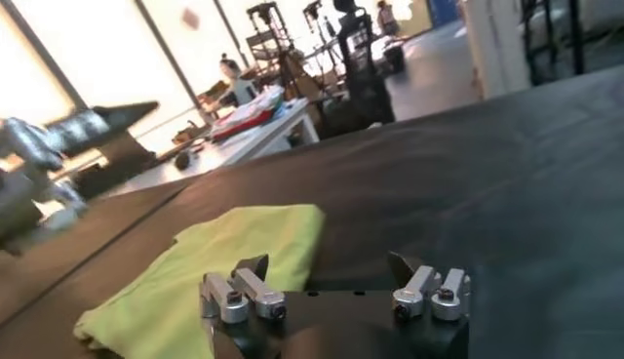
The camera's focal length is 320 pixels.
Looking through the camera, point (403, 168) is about 0.416 m away.
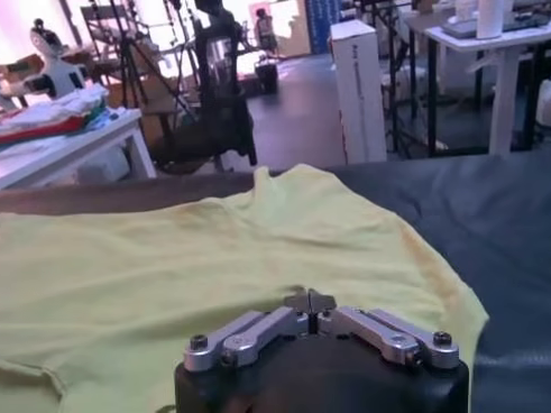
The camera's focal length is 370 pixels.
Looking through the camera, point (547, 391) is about 0.182 m away.
